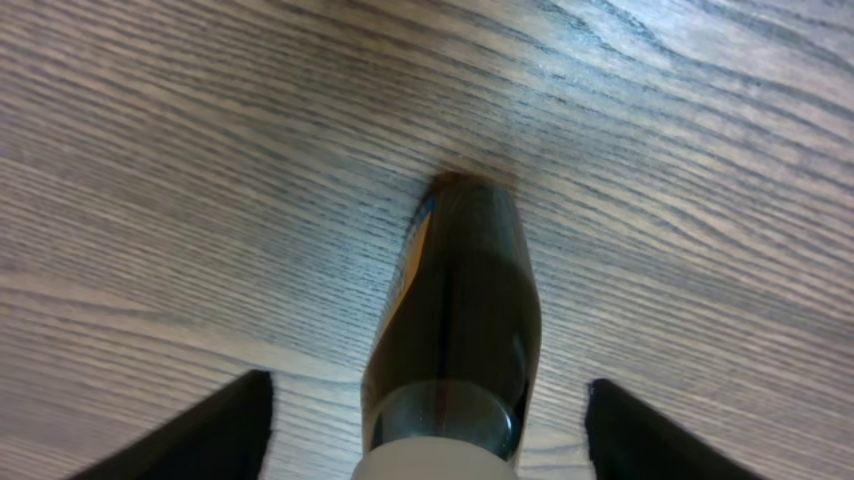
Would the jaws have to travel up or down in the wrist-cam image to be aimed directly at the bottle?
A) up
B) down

A

